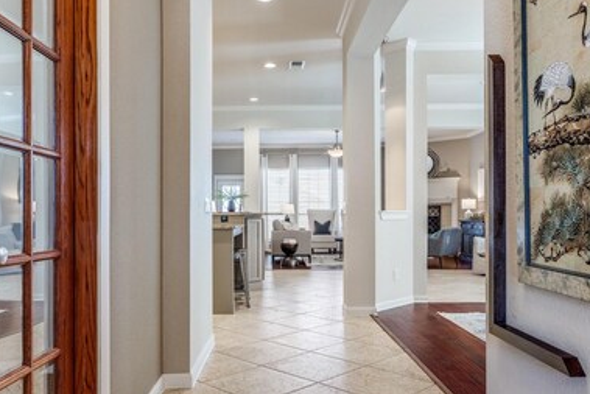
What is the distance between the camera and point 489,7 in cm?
165

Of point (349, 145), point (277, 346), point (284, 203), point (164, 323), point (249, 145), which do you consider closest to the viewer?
point (164, 323)

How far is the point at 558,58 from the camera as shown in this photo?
1224mm

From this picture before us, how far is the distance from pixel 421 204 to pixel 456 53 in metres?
1.75

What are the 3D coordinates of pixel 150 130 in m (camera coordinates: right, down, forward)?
(-0.73, -0.33, 2.44)

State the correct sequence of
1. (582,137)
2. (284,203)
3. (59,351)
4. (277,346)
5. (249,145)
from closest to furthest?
(582,137)
(59,351)
(277,346)
(249,145)
(284,203)

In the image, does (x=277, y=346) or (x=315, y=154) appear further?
(x=315, y=154)

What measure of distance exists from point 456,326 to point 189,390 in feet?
8.38

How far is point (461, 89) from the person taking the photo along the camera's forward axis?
25.9 ft

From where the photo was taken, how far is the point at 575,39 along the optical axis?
117cm

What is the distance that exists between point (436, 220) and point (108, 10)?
10600mm

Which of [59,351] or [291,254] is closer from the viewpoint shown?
[59,351]

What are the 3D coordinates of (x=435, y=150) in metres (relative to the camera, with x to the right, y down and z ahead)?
(3.27, -1.08, 11.87)

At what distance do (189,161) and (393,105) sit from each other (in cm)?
325

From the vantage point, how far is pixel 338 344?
3645 mm

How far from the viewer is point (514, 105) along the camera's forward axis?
4.70 feet

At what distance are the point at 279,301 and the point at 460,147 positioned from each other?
7.72 metres

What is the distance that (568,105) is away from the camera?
1.18 meters

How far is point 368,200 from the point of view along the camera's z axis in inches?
189

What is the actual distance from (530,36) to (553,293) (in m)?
0.67

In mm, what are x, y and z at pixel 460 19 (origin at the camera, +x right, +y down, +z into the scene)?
(1583, -1705, 4946)

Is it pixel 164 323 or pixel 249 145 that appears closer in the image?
pixel 164 323

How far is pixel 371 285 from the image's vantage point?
477 cm
